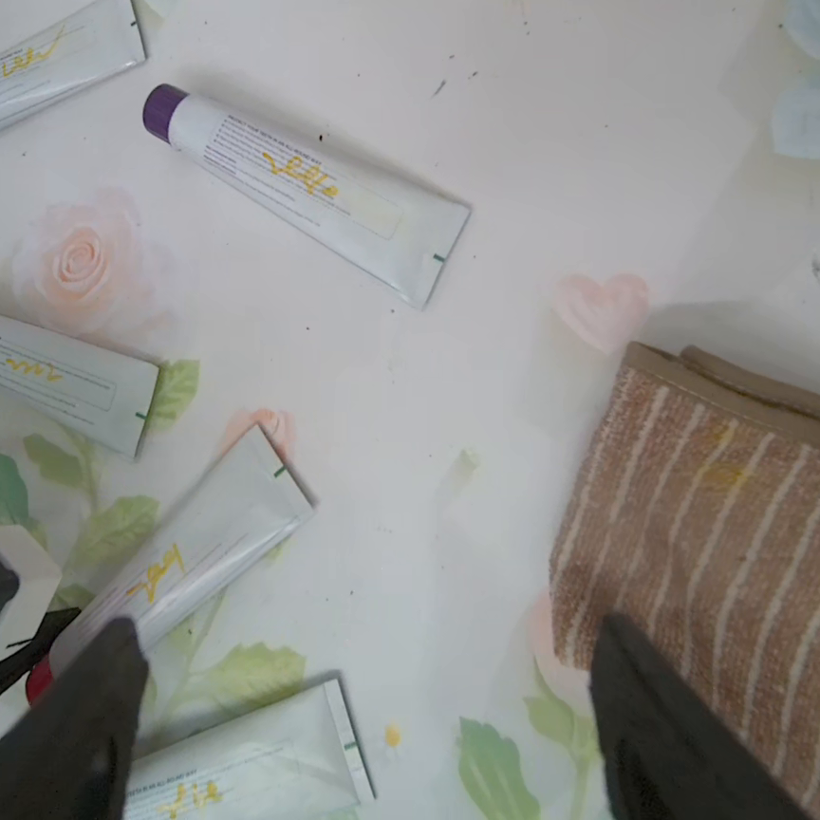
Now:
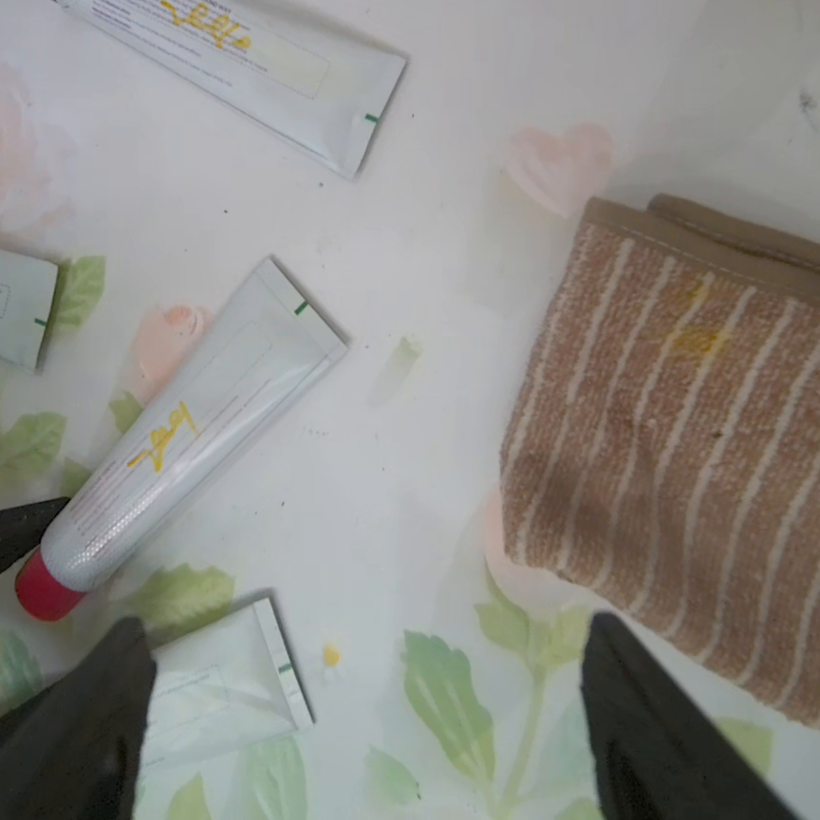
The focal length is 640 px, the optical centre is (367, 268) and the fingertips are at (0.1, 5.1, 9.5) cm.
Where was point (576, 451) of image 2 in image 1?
[617, 565]
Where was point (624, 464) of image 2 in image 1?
[660, 579]
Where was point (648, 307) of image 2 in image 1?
[681, 445]
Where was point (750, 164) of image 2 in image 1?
[769, 319]
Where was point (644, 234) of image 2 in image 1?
[677, 384]
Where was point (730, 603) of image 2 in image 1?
[755, 712]
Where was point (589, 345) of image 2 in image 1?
[630, 474]
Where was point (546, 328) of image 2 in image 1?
[591, 455]
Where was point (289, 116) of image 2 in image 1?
[368, 253]
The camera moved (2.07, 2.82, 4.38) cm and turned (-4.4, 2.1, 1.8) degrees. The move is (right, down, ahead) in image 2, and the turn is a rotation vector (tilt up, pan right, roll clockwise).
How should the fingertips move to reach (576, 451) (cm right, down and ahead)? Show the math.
Match in image 1: (617, 565)
Lens distortion: small, but non-square pixels can throw off triangulation
Estimated depth ≈ 22.1 cm
Right of the camera ≈ 7.2 cm
Down from the camera ≈ 5.9 cm
Offset = (right, down, depth) - fingertips = (7.2, 5.9, 22.1) - (0.1, 5.1, 9.5) = (7.1, 0.8, 12.6) cm
Would closing now pinch that exact spot? no
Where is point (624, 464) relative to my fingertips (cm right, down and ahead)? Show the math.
Match in image 1: (660, 579)
Lens distortion: small, but non-square pixels can throw off triangulation
Estimated depth ≈ 21.6 cm
Right of the camera ≈ 8.7 cm
Down from the camera ≈ 6.2 cm
Offset = (right, down, depth) - fingertips = (8.7, 6.2, 21.6) - (0.1, 5.1, 9.5) = (8.6, 1.1, 12.1) cm
Would closing now pinch that exact spot? no
